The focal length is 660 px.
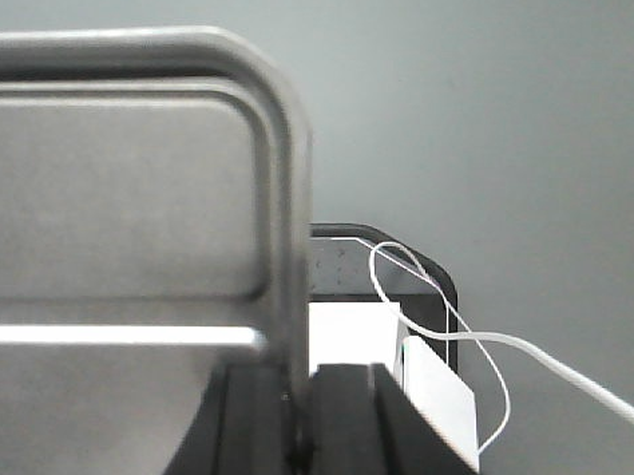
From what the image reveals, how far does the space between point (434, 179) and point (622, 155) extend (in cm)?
26.8

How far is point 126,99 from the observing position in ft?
0.372

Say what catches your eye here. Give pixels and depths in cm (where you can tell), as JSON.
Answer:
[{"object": "tray", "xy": [66, 200], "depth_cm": 11.4}, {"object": "white cable", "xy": [452, 335]}]

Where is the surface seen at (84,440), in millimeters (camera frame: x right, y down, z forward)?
(-46, 40, 130)

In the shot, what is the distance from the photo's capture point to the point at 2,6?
4.327 feet

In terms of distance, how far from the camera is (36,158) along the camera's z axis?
4.44 inches

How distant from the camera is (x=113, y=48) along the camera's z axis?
10.9 centimetres

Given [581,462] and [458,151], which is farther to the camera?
[581,462]

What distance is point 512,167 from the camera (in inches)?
40.38

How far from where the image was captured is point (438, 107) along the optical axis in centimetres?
93.3

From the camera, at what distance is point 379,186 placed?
955 mm

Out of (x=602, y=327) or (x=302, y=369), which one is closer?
(x=302, y=369)

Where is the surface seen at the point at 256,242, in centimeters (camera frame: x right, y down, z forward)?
(-1.1, 0.1, 11.7)

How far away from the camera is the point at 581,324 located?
1064 mm

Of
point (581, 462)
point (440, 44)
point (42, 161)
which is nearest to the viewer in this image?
point (42, 161)

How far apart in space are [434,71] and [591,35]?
224mm

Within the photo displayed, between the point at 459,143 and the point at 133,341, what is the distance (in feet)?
2.821

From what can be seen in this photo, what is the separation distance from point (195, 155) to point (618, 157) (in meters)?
0.956
